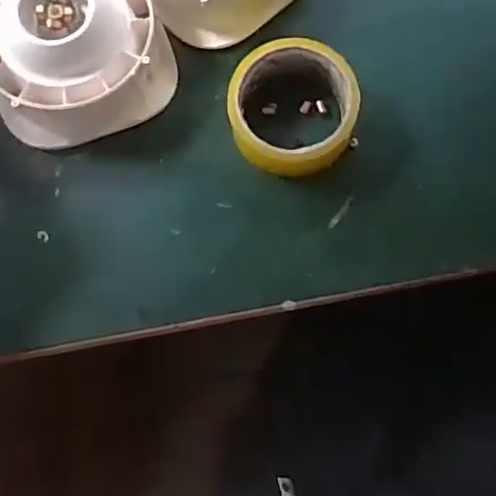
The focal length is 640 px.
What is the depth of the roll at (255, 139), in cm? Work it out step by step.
Edge pixels: (294, 37), (294, 177)
True size ≈ 10.4 cm
Size in the image = 177 - 37 = 140 px
Depth = focal length · true size / size in the image = 640 · 10.4 / 140 = 47.5 cm
